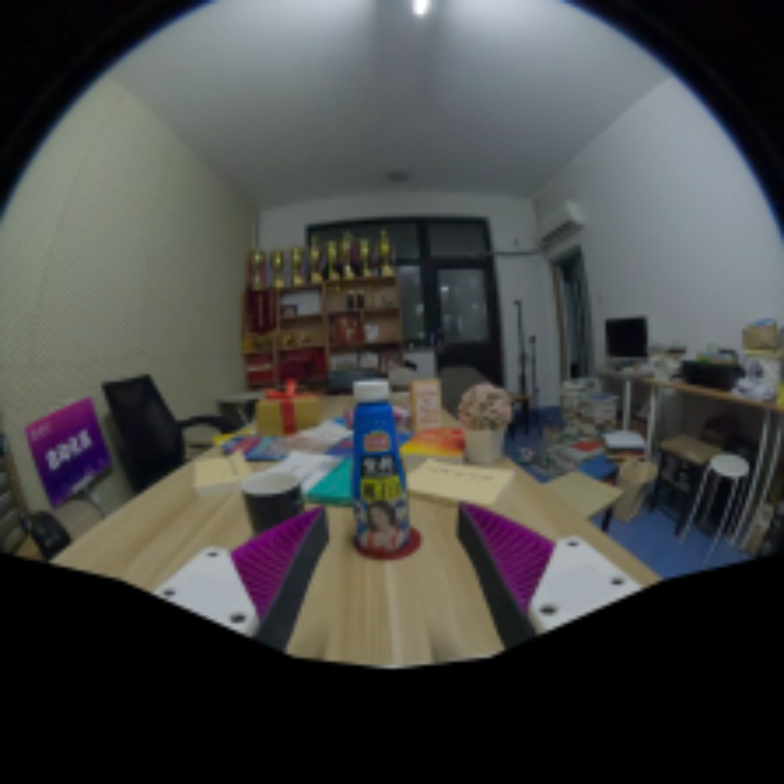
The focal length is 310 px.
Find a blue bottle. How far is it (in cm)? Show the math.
Pixel: (379, 481)
Opposite edges: (355, 470), (400, 470)
Apparent size = 400 − 355 = 45 px
Actual size ≈ 5.1 cm
Depth = focal length × actual size / apparent size = 310 × 5.1 / 45 = 35.1 cm
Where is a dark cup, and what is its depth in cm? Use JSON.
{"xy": [271, 495], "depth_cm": 31.4}
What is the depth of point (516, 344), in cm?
371.4
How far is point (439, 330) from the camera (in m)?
3.665
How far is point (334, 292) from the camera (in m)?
3.325
